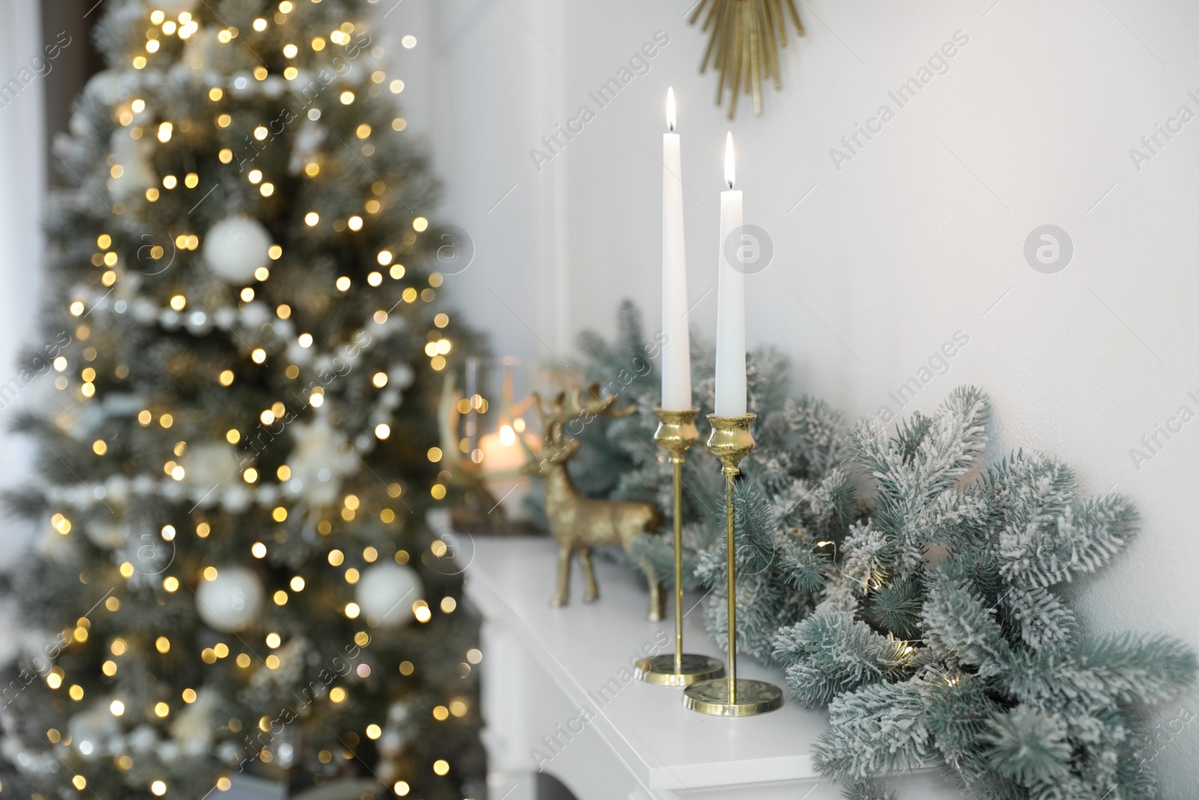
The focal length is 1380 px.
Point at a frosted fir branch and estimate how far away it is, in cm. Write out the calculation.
Pixel: (1053, 522)
Edges: (988, 487), (1114, 554)
Size in pixels = sqrt((1114 - 988)^2 + (554 - 487)^2) = 143 px
Actual size ≈ 9.7 cm
Distance from the camera = focal length * actual size / size in pixels = 1380 * 9.7 / 143 = 93.6 cm
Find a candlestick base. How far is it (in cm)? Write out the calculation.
Pixel: (741, 703)
Edges: (683, 697), (782, 698)
Size in pixels = sqrt((782 - 683)^2 + (698 - 697)^2) = 99 px
Actual size ≈ 7.7 cm
Distance from the camera = focal length * actual size / size in pixels = 1380 * 7.7 / 99 = 107.3 cm
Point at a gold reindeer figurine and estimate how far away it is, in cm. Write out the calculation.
Pixel: (581, 509)
Edges: (559, 394), (650, 619)
Size in pixels = sqrt((650 - 559)^2 + (619 - 394)^2) = 243 px
Actual size ≈ 25.0 cm
Distance from the camera = focal length * actual size / size in pixels = 1380 * 25.0 / 243 = 142.0 cm
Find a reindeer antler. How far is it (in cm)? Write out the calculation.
Pixel: (575, 409)
Edges: (537, 416), (635, 407)
Size in pixels = sqrt((635 - 537)^2 + (416 - 407)^2) = 98 px
Actual size ≈ 10.2 cm
Distance from the camera = focal length * actual size / size in pixels = 1380 * 10.2 / 98 = 143.6 cm
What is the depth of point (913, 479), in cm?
101.7
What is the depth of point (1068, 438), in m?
0.99
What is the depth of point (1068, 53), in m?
0.98
